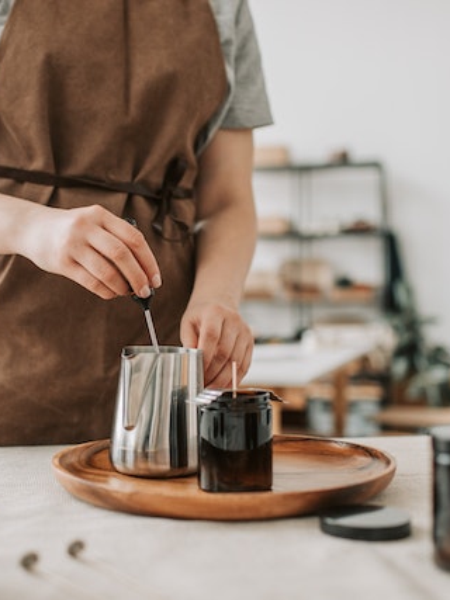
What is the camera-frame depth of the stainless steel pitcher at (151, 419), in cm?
78.6
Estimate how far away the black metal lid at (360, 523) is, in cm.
61.8
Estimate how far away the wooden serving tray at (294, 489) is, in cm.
72.3
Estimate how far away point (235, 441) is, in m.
0.695
